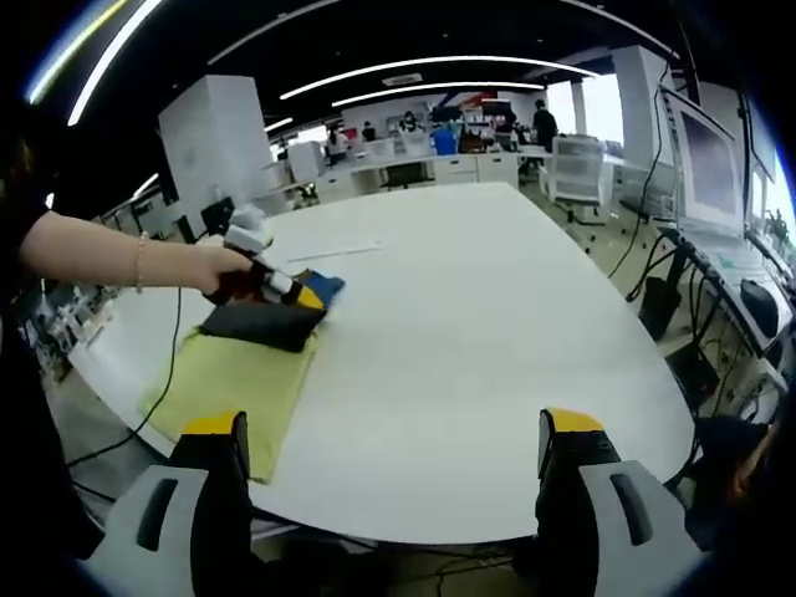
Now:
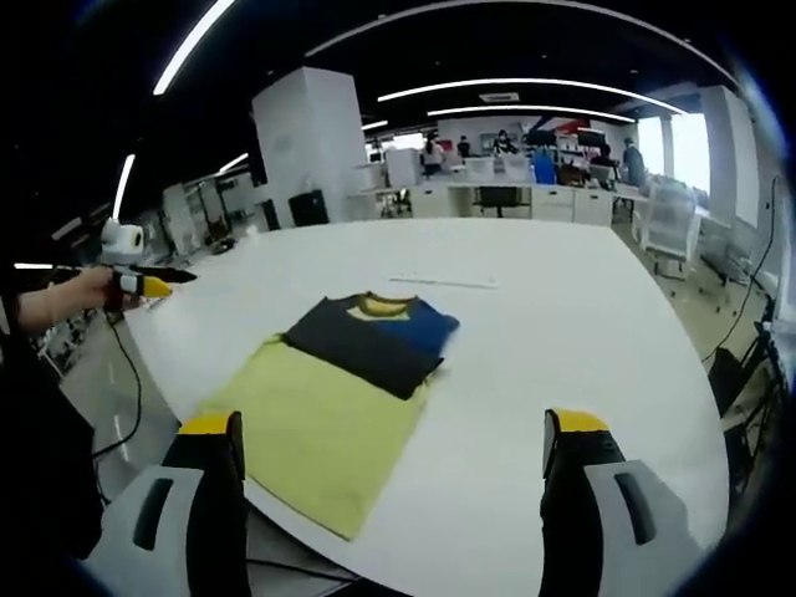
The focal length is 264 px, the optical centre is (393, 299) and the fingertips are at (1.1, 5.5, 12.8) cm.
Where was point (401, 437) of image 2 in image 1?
[296, 384]
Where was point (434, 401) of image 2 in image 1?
[324, 349]
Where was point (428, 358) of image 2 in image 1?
[315, 316]
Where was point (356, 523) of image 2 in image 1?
[269, 466]
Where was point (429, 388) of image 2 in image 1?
[318, 339]
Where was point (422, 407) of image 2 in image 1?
[312, 356]
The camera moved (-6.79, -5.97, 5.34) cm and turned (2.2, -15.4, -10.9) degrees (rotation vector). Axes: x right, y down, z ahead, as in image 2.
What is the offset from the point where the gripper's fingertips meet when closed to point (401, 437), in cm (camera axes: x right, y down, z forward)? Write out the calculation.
Match in image 1: (296, 384)
Lens distortion: too large to triangulate
Estimated depth ≈ 29.0 cm
Right of the camera ≈ 1.0 cm
Down from the camera ≈ 16.8 cm
Offset = (right, down, depth) − fingertips = (1.0, 16.8, 29.0) − (1.1, 5.5, 12.8) = (-0.1, 11.3, 16.2) cm
Is that point where the fingertips would close? no
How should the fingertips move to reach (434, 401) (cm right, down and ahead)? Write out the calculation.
Match in image 1: (324, 349)
Lens distortion: too large to triangulate
Estimated depth ≈ 33.5 cm
Right of the camera ≈ 5.6 cm
Down from the camera ≈ 13.8 cm
Offset = (right, down, depth) − fingertips = (5.6, 13.8, 33.5) − (1.1, 5.5, 12.8) = (4.5, 8.3, 20.7) cm
Is that point where the fingertips would close? no
